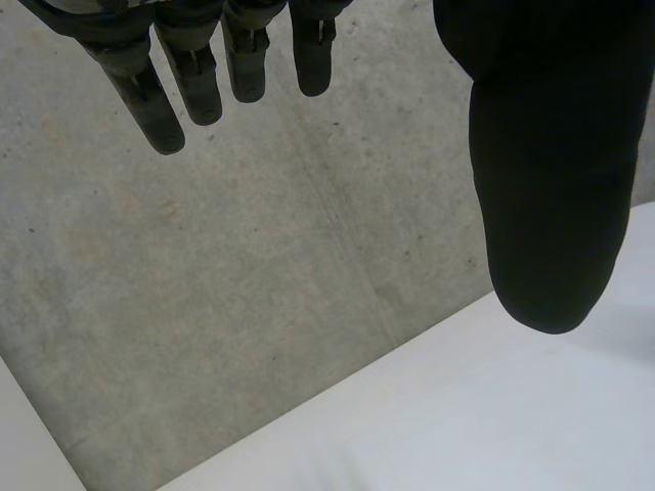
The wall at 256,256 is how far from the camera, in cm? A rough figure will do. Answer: Roughly 70 centimetres
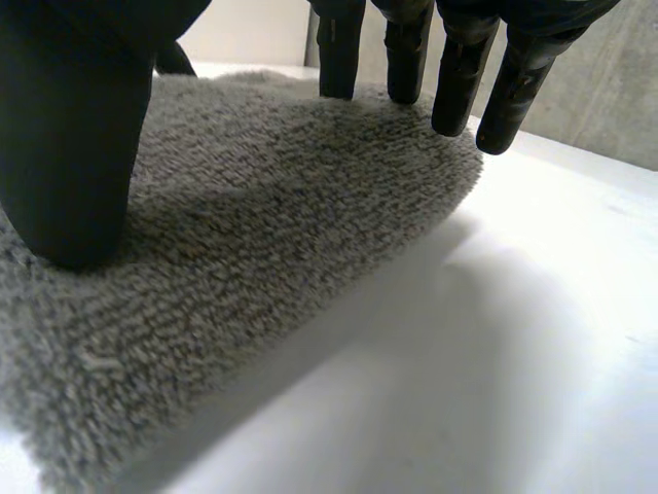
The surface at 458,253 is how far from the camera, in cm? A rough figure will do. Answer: Roughly 21 centimetres
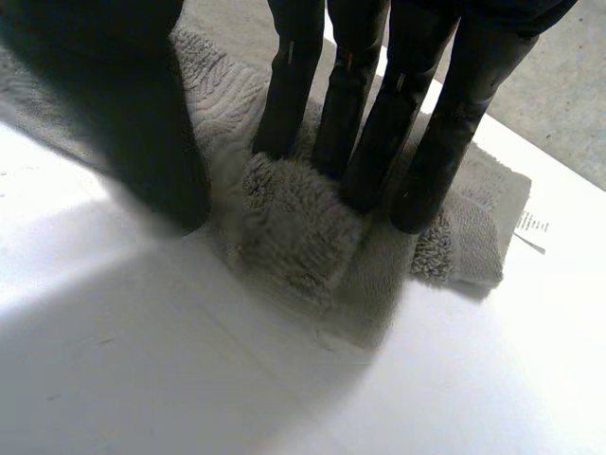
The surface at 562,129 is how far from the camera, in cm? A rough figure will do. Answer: Roughly 48 centimetres
